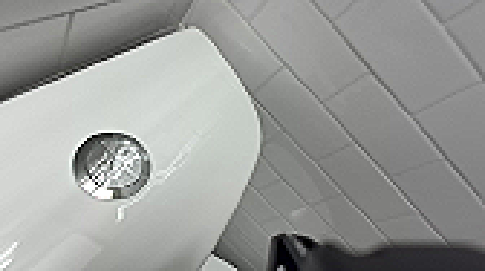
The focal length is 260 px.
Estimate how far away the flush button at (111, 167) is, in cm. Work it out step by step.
Physical span ≈ 5.6 cm
Edges: (111, 134), (111, 200)
Span in the image = 200 - 134 = 66 px
Depth = focal length · physical span / span in the image = 260 · 5.6 / 66 = 22.1 cm
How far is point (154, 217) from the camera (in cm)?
21.0
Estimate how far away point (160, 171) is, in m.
0.230
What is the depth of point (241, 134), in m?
0.314
